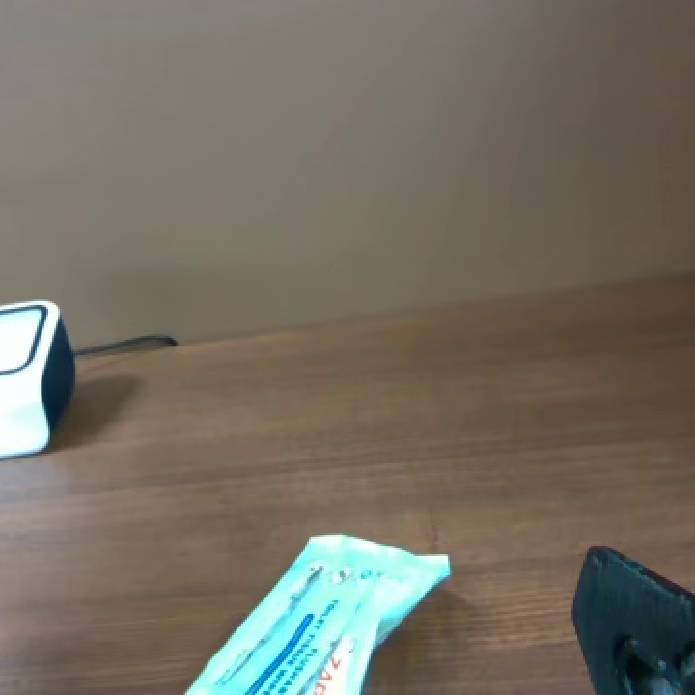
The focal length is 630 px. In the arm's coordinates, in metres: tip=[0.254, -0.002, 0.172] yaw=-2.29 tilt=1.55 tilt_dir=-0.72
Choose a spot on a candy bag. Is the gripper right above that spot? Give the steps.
Candy bag: at (354, 582)
Where the gripper would land: below the picture
Gap right in the picture ≈ 0.012 m
Gap up in the picture ≈ 0.145 m
Picture right, in the arm's axes = (cos(yaw), sin(yaw)) = (cos(-2.29), sin(-2.29)) = (-0.659, -0.752)
Picture up, in the arm's axes = (-sin(yaw), cos(yaw)) = (0.752, -0.659)
Move = gap right × picture right + gap up × picture up = 0.012 × (-0.659, -0.752) + 0.145 × (0.752, -0.659) = (0.101, -0.105) m
Target = tip + move = (0.254, -0.002) + (0.101, -0.105) = (0.355, -0.107) m
Length of the move = √(0.101² + (-0.105)²) = 0.146 m
Lined up (within 0.02 m)? 0.146 ≥ 0.02, so no
